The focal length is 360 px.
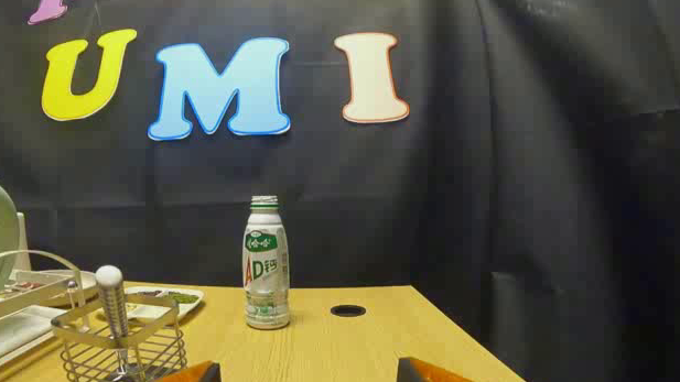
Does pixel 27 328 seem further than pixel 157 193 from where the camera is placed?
No

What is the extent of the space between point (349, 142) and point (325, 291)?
0.395 m

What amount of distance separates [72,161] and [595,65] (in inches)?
49.32

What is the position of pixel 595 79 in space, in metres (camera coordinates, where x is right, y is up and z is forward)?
(0.536, 0.282, 0.581)

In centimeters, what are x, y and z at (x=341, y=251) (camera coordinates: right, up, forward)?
(0.3, -15.8, 81.5)

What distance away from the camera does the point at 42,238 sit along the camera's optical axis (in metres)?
0.704

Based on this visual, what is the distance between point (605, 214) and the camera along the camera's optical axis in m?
0.565

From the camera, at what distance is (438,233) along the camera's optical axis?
839mm

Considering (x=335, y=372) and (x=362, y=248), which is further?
(x=362, y=248)

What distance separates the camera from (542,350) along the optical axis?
0.615 m

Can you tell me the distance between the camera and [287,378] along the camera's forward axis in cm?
29.4

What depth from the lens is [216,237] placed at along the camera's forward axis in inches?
30.97

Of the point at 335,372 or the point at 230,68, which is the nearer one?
the point at 335,372

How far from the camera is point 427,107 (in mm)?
860

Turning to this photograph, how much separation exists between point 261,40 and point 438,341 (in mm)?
867

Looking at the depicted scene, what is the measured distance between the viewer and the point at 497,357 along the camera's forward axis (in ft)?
2.311

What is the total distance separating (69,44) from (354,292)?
3.670 feet
